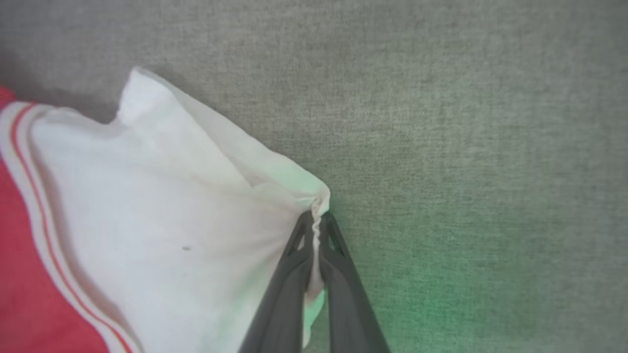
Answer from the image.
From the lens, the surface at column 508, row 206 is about 84 millimetres away.
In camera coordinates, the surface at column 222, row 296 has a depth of 91 millimetres.
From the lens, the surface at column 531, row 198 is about 83 millimetres away.
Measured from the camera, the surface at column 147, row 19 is 97 millimetres away.
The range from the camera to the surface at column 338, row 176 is 90 millimetres.
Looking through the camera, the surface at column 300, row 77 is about 90 millimetres away.
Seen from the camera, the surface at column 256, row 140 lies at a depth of 91 millimetres.
